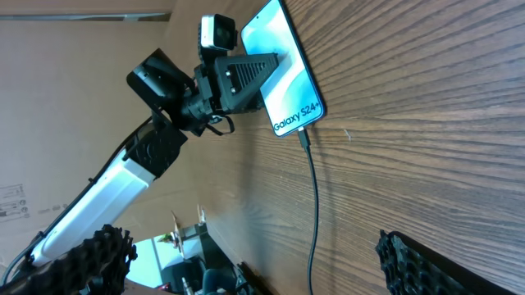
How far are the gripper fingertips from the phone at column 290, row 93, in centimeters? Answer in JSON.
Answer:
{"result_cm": 25.1}
